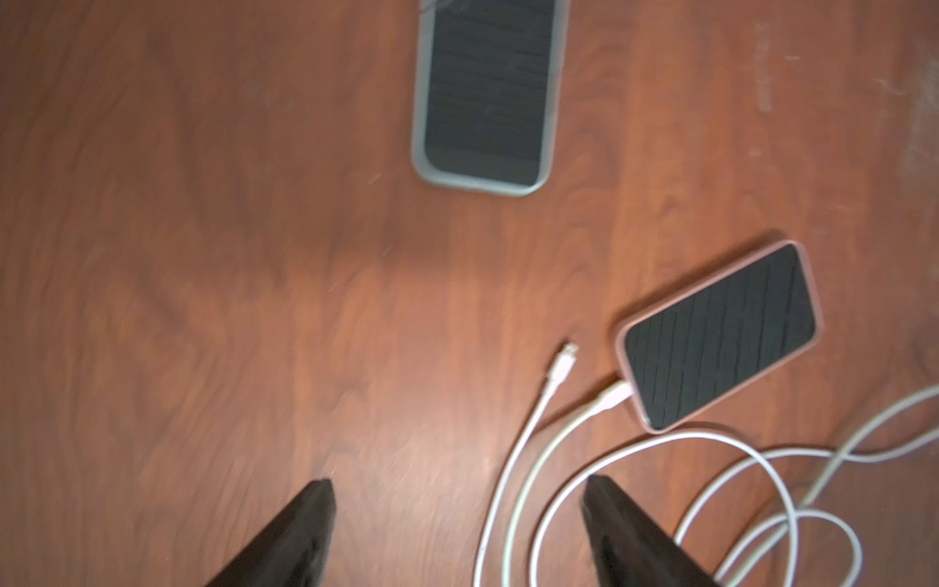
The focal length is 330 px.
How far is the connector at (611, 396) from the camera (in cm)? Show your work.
True span ~ 3.1 cm
Edge pixels: (591, 410), (631, 384)
Span in the image = sqrt((631 - 591)**2 + (410 - 384)**2) = 48 px
Depth = focal length * true span / span in the image = 330 * 3.1 / 48 = 21.3 cm
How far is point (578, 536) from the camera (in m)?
0.223
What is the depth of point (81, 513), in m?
0.165
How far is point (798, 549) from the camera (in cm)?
26.3
